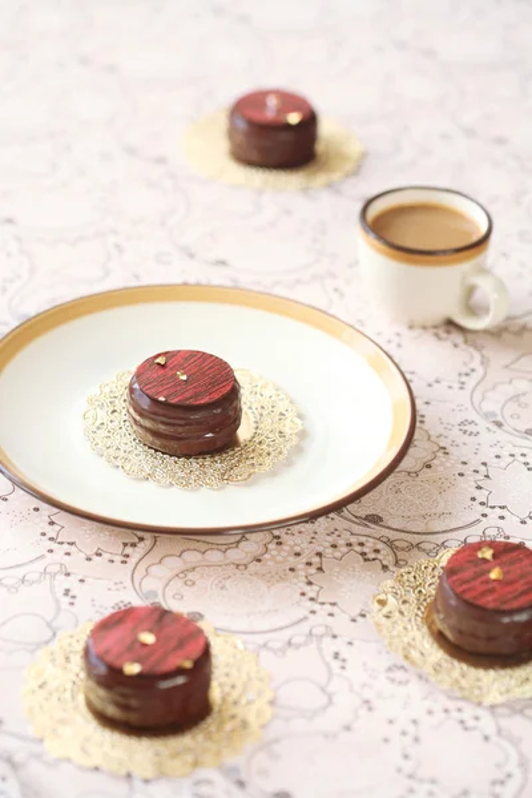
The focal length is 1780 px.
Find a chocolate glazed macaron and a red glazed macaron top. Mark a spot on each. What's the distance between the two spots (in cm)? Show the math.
Chocolate glazed macaron: at (148, 669), depth ≈ 74.1 cm
Red glazed macaron top: at (157, 636), depth ≈ 75.7 cm
Gap in the image plane ≈ 1.2 cm
Depth gap = 75.7 − 74.1 = 1.6 cm
Distance = √(gap in the image plane² + depth gap²) = √(1.2² + 1.6²) = 2.0 cm
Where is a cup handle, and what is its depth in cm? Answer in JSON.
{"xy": [494, 298], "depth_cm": 103.2}
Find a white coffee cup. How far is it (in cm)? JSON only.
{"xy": [430, 269], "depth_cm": 102.8}
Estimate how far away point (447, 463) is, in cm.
94.2
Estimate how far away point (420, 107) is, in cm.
133.6
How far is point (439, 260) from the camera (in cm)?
102.4
